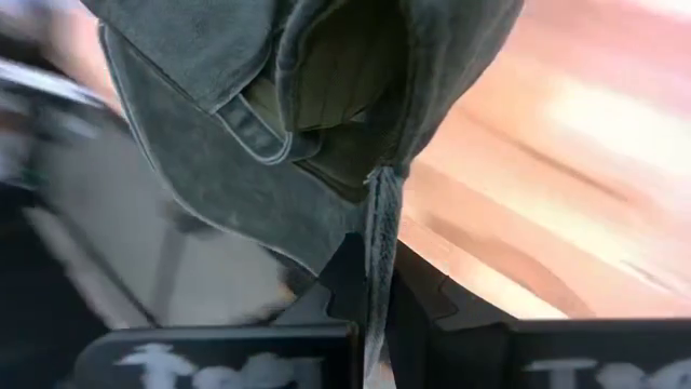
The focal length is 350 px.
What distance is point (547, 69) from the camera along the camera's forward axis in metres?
0.215

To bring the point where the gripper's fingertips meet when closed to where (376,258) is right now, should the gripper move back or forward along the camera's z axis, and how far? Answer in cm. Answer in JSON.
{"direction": "back", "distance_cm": 2.8}

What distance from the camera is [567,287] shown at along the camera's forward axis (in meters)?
0.228

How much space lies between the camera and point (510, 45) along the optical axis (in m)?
0.224

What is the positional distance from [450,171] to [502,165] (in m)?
0.035

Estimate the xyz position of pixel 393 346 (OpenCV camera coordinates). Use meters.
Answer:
(0.012, 0.037, 0.085)

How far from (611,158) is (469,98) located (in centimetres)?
9.2

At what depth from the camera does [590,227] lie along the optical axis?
0.216 m

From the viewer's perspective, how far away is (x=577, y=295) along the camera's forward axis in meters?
0.226

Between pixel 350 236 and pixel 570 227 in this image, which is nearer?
pixel 350 236

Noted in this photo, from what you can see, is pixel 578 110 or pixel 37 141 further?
pixel 37 141

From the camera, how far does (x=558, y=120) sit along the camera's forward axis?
0.711 feet

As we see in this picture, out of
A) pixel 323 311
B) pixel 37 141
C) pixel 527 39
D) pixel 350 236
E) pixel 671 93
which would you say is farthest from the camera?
pixel 37 141

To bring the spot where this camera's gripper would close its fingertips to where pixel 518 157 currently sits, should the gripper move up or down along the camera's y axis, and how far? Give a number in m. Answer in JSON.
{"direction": "up", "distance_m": 0.042}

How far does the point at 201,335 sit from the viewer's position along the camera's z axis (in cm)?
3.4

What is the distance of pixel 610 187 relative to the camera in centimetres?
20.8

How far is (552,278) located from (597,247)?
1.32 inches

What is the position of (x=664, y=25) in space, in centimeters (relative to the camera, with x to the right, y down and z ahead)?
(17.1, -8.9, 18.6)

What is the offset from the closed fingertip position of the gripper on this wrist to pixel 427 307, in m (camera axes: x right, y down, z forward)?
(0.005, 0.002, -0.045)

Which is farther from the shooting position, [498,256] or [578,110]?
[498,256]

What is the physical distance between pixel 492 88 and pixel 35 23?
685mm

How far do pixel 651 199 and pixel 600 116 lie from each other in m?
0.055

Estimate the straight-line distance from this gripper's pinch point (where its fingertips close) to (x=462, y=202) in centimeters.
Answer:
16.5

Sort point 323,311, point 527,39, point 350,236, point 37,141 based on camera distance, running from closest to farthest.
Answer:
point 323,311 → point 350,236 → point 527,39 → point 37,141

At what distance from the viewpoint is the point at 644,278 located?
0.207 m

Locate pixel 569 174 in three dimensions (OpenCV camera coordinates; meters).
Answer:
(0.142, -0.011, 0.218)

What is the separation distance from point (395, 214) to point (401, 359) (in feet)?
0.108
